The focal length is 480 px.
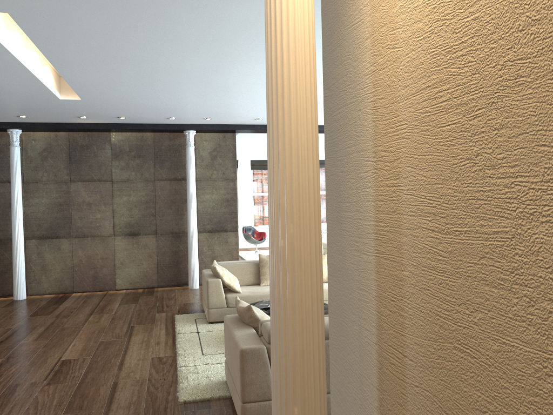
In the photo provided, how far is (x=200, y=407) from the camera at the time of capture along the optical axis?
12.1 feet

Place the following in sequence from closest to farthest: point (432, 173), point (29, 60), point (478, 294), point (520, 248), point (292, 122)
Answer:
point (520, 248)
point (478, 294)
point (432, 173)
point (292, 122)
point (29, 60)

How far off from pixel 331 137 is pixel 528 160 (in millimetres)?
1116

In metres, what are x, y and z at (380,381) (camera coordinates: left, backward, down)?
(-0.34, -1.56, 0.57)

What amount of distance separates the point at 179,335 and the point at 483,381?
4969 millimetres

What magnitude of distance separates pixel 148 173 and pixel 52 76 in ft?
10.2

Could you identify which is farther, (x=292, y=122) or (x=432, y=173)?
(x=292, y=122)

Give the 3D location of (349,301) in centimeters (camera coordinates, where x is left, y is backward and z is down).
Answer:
(-28, -182, 36)

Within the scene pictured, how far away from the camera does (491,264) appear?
1.00 metres

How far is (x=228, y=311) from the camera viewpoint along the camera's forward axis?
6158 millimetres

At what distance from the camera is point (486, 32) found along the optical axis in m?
1.00

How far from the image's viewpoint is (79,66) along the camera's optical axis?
4.91 m

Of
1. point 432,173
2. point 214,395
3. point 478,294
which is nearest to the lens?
point 478,294

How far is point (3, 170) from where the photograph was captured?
27.4 feet

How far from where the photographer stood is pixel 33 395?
4001mm

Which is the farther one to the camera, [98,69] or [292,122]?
[98,69]

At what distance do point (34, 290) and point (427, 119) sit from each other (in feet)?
28.8

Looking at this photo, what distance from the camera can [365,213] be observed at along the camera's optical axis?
1.65m

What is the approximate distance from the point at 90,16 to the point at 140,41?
0.61 metres

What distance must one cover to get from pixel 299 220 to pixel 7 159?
27.7 feet

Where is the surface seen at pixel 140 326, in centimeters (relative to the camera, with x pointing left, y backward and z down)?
(176, -619, 153)

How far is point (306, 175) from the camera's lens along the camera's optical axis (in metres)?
1.45

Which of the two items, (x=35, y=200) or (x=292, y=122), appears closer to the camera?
(x=292, y=122)
